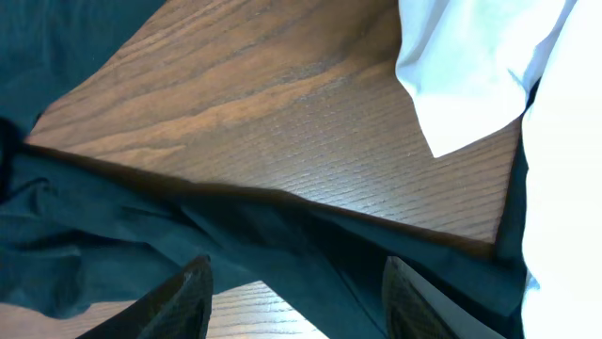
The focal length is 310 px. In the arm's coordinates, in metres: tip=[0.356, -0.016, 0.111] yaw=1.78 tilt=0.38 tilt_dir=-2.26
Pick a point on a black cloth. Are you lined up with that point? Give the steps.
Black cloth: pixel (99, 239)
Spot straight below the gripper: (341, 195)
Offset right in the image: about -0.214 m
Offset up in the image: about -0.054 m
Image right, in the arm's axes = (cos(yaw), sin(yaw)) = (cos(1.78), sin(1.78)) = (-0.208, 0.978)
Image up, in the arm's axes = (-sin(yaw), cos(yaw)) = (-0.978, -0.208)
Move = offset right * image right + offset up * image up = -0.214 * (-0.208, 0.978) + (-0.054) * (-0.978, -0.208) = (0.097, -0.198) m
Target = tip + move = (0.356, -0.016) + (0.097, -0.198) = (0.453, -0.214) m
Length of the move = sqrt(0.097^2 + (-0.198)^2) = 0.220 m
Lined up (within 0.02 m)? 0.220 >= 0.02, so no
